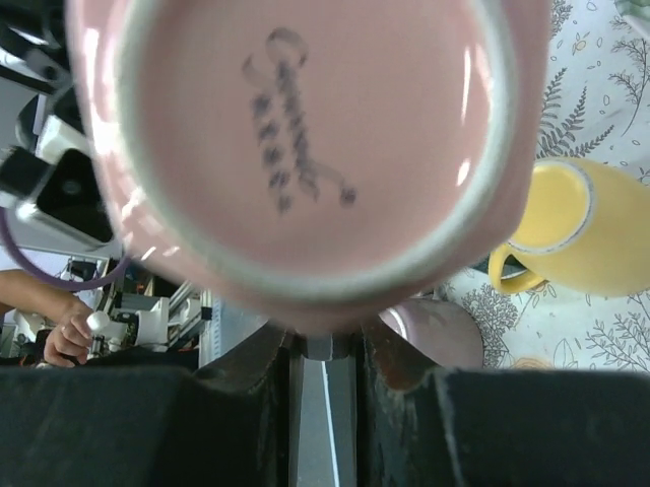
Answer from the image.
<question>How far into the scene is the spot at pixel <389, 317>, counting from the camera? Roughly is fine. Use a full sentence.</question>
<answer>The spot at pixel <389, 317> appears at a camera distance of 0.32 metres.</answer>
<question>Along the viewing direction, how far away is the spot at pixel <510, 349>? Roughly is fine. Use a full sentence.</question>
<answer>Measured from the camera, the spot at pixel <510, 349> is 0.32 metres away.</answer>
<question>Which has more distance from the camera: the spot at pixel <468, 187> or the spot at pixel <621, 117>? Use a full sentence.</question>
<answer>Measured from the camera, the farther of the spot at pixel <621, 117> and the spot at pixel <468, 187> is the spot at pixel <621, 117>.</answer>
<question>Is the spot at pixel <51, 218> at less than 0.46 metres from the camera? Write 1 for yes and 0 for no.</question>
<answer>1</answer>
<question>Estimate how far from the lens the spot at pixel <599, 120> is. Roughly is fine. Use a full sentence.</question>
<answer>In camera coordinates, the spot at pixel <599, 120> has a depth of 0.30 metres.</answer>
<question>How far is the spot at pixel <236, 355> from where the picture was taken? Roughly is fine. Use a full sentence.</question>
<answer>The distance between the lens and the spot at pixel <236, 355> is 0.08 metres.</answer>
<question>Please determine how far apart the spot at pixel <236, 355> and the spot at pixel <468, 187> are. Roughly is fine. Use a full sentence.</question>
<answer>Between the spot at pixel <236, 355> and the spot at pixel <468, 187>, the distance is 0.06 metres.</answer>
